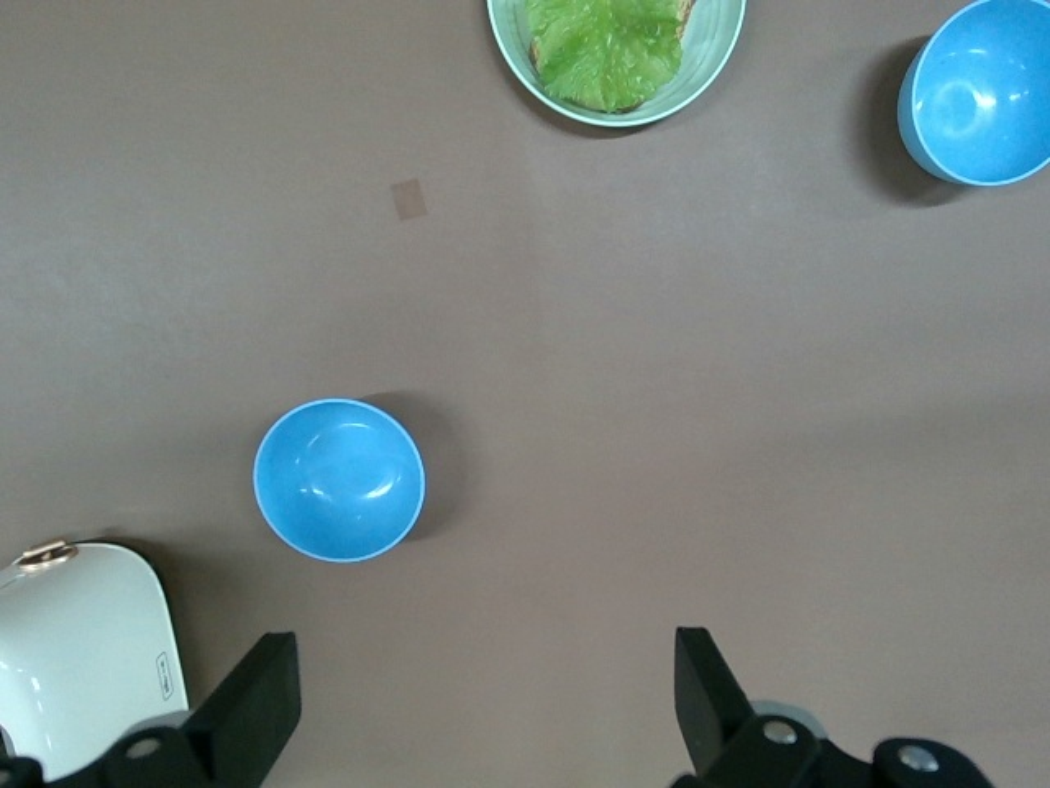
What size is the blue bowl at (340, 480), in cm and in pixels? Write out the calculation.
Actual size ≈ 13.4 cm
Edge pixels: (255, 481), (424, 481)
Apparent size = 424 − 255 = 169 px
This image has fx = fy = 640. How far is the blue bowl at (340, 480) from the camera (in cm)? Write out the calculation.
Depth = focal length × actual size ÷ apparent size = 640 × 13.4 ÷ 169 = 50.7 cm
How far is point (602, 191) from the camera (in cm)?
52.7
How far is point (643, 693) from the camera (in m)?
0.606
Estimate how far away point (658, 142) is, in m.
0.522
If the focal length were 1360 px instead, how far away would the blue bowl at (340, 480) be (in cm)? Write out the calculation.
Depth = focal length × actual size ÷ apparent size = 1360 × 13.4 ÷ 169 = 107.8 cm
